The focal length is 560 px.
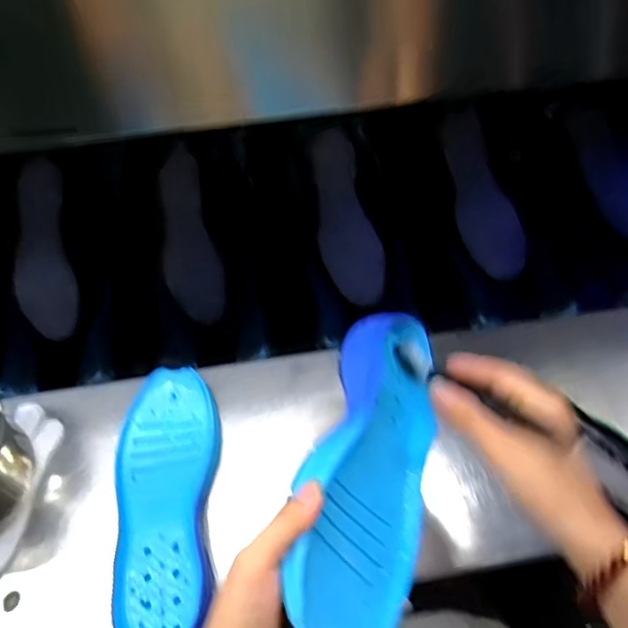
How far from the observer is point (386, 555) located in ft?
1.121

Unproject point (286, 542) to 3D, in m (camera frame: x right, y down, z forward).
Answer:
(-0.014, 0.116, 0.283)

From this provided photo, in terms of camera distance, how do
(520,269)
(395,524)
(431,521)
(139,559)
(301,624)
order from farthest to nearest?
(520,269) > (431,521) > (139,559) > (395,524) > (301,624)

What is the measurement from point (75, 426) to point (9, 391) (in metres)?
0.085

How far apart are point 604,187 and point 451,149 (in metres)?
0.208

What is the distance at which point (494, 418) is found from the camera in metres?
0.331

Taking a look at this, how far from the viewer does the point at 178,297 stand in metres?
0.677

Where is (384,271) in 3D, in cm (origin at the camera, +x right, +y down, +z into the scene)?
(8.7, -5.3, 68.9)

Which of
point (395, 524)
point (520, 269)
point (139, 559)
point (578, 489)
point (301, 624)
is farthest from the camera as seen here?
point (520, 269)

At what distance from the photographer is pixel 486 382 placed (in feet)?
1.177

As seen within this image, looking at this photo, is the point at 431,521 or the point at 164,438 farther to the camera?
the point at 431,521

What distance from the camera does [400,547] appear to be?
1.153 feet

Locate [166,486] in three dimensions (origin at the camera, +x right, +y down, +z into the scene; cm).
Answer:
(-13.6, 15.9, 51.4)

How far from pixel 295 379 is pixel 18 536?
11.70 inches

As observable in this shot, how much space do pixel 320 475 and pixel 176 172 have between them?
19.67 inches

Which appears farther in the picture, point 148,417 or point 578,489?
point 148,417

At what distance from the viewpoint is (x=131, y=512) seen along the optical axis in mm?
499

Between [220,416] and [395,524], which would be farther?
[220,416]

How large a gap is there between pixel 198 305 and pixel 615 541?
1.646ft

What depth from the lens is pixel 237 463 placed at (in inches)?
21.79

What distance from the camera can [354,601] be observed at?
309 millimetres

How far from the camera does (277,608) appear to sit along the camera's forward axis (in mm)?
274

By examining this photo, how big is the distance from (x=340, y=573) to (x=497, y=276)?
474 mm
